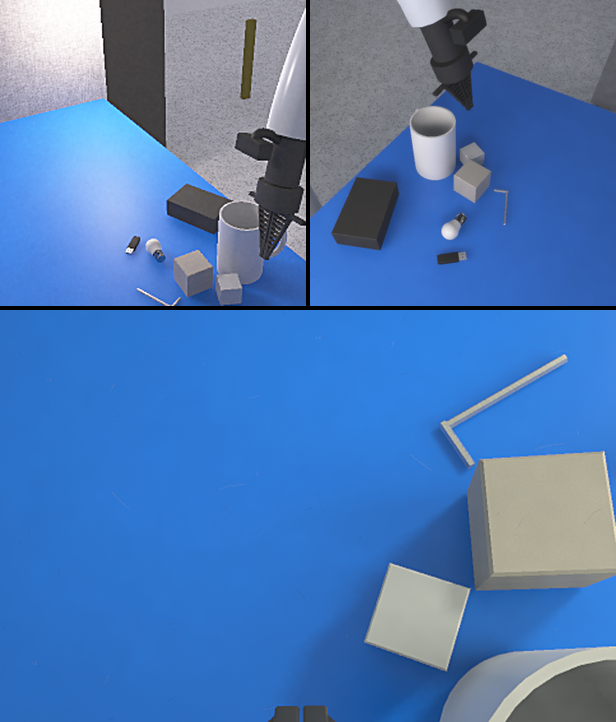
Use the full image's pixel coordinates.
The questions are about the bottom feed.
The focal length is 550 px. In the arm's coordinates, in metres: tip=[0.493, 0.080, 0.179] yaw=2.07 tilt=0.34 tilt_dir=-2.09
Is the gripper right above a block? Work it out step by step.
Block: at (418, 616)
Where the gripper would land: (339, 696)
Gap right in the image ≈ 0.036 m
Gap up in the image ≈ 0.033 m
Image right, in the arm's axes = (cos(yaw), sin(yaw)) = (cos(2.07), sin(2.07)) = (-0.479, 0.878)
Image up, in the arm's axes = (-sin(yaw), cos(yaw)) = (-0.878, -0.479)
Move = gap right * image right + gap up * image up = 0.036 * (-0.479, 0.878) + 0.033 * (-0.878, -0.479) = (-0.046, 0.016) m
New position = tip + move = (0.493, 0.080) + (-0.046, 0.016) = (0.447, 0.096) m
Length of the move = sqrt((-0.046)^2 + 0.016^2) = 0.049 m
Lined up (within 0.02 m)? 0.049 >= 0.02, so no
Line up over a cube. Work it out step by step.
Cube: at (542, 522)
Where the gripper would land: (339, 696)
Gap right in the image ≈ 0.084 m
Gap up in the image ≈ 0.066 m
Image right, in the arm's axes = (cos(yaw), sin(yaw)) = (cos(2.07), sin(2.07)) = (-0.479, 0.878)
Image up, in the arm's axes = (-sin(yaw), cos(yaw)) = (-0.878, -0.479)
Move = gap right * image right + gap up * image up = 0.084 * (-0.479, 0.878) + 0.066 * (-0.878, -0.479) = (-0.098, 0.042) m
New position = tip + move = (0.493, 0.080) + (-0.098, 0.042) = (0.395, 0.122) m
Length of the move = sqrt((-0.098)^2 + 0.042^2) = 0.107 m
Lined up already (within 0.02 m)? 0.107 >= 0.02, so no
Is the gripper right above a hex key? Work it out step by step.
Hex key: at (490, 402)
Where the gripper would land: (339, 696)
Gap right in the image ≈ 0.077 m
Gap up in the image ≈ 0.137 m
Image right, in the arm's axes = (cos(yaw), sin(yaw)) = (cos(2.07), sin(2.07)) = (-0.479, 0.878)
Image up, in the arm's axes = (-sin(yaw), cos(yaw)) = (-0.878, -0.479)
Move = gap right * image right + gap up * image up = 0.077 * (-0.479, 0.878) + 0.137 * (-0.878, -0.479) = (-0.157, 0.002) m
New position = tip + move = (0.493, 0.080) + (-0.157, 0.002) = (0.336, 0.082) m
Length of the move = sqrt((-0.157)^2 + 0.002^2) = 0.157 m
Lined up (within 0.02 m)? 0.157 >= 0.02, so no
